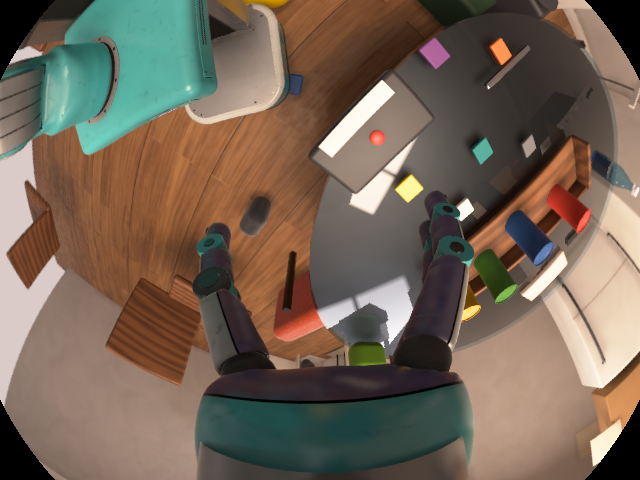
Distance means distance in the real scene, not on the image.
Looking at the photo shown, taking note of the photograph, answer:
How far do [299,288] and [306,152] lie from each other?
889 millimetres

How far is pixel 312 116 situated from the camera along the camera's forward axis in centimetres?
92.1

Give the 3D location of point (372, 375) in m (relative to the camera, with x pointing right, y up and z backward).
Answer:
(0.011, -0.029, -0.039)

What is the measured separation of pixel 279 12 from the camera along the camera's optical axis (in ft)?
1.871

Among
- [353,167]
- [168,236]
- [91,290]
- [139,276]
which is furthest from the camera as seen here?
[91,290]

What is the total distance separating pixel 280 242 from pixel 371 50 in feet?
4.068

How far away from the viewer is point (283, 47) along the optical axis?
1.995 feet

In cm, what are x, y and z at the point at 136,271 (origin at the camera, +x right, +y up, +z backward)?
(-188.4, -32.3, -163.4)

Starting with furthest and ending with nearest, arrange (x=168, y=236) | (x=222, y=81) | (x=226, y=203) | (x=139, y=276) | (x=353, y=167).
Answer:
(x=139, y=276), (x=168, y=236), (x=226, y=203), (x=222, y=81), (x=353, y=167)

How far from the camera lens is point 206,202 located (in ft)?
3.944

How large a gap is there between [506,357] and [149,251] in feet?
12.802

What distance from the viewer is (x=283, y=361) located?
2.678 meters

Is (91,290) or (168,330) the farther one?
(91,290)

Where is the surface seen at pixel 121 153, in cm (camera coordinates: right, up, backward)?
(-132.5, 57.7, -91.9)

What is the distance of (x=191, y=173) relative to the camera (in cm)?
107.4

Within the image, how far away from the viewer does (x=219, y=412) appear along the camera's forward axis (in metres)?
0.032

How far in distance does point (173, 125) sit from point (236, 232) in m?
0.793

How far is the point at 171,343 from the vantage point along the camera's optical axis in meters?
0.842

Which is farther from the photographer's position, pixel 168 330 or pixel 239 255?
pixel 239 255

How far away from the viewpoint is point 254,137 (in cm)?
97.7

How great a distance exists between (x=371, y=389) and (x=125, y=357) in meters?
1.219

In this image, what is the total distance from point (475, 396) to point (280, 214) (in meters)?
2.952

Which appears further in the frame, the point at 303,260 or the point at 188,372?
the point at 188,372
